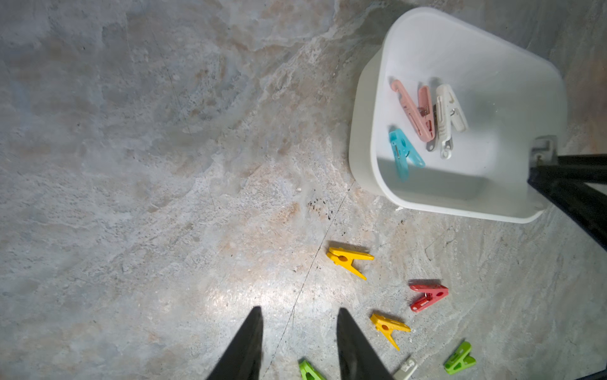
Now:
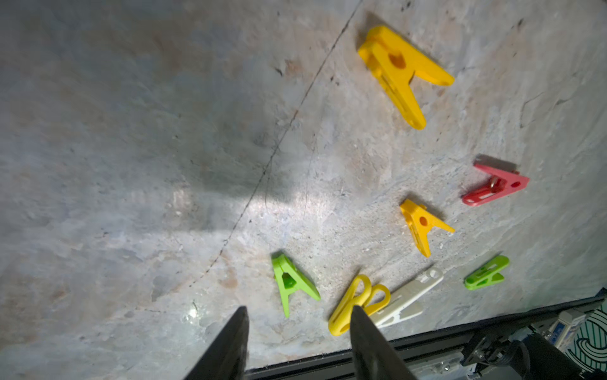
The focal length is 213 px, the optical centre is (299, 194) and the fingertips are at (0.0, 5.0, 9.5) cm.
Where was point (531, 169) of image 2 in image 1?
[452, 279]
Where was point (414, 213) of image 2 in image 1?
[377, 323]
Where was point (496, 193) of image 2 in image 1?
[430, 300]
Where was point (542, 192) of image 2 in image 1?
[472, 290]
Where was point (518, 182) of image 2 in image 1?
[441, 292]
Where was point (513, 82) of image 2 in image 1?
[412, 242]
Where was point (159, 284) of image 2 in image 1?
out of view
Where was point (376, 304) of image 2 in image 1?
out of view
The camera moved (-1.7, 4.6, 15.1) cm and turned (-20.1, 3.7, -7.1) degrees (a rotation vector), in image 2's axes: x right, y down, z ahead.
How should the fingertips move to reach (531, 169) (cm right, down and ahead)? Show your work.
Match in image 1: (452, 279)
Lens distortion: small
Corrected for the turn = (452, 279) rotated by (20.1, -3.7, 7.1) degrees = (415, 214)
Disparity in x = 415 − 531 = -116 px
Pixels from centre = 415 − 299 = 116 px
Depth = (focal length × move right − pixels from centre × move ahead) / disparity = (213 × (-1.7) − 116 × 15.1) / (-116) = (-362.1 − 1751.6) / (-116) = -2113.7 / (-116) = 18.2 cm
Right of the camera ≈ 19.9 cm
Down from the camera ≈ -2.0 cm
Offset = (right, down, depth) − fingertips = (19.9, -2.0, 18.2) − (0.0, 5.0, 9.5) = (19.9, -7.0, 8.7) cm
Between the fingers? no
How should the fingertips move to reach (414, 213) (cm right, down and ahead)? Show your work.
Match in image 1: (377, 323)
Lens distortion: small
Corrected for the turn = (377, 323) rotated by (20.1, -3.7, 7.1) degrees = (343, 241)
Disparity in x = 343 − 414 = -71 px
Pixels from centre = 343 − 299 = 44 px
Depth = (focal length × move right − pixels from centre × move ahead) / disparity = (213 × (-1.7) − 44 × 15.1) / (-71) = (-362.1 − 664.4) / (-71) = -1026.5 / (-71) = 14.5 cm
Right of the camera = (x − centre x) × depth / focal length = (414 − 299) × 14.5 / 213 = 7.8 cm
Down from the camera = (y − centre y) × depth / focal length = (213 − 194) × 14.5 / 213 = 1.3 cm
Offset = (right, down, depth) − fingertips = (7.8, 1.3, 14.5) − (0.0, 5.0, 9.5) = (7.8, -3.7, 5.0) cm
Between the fingers? no
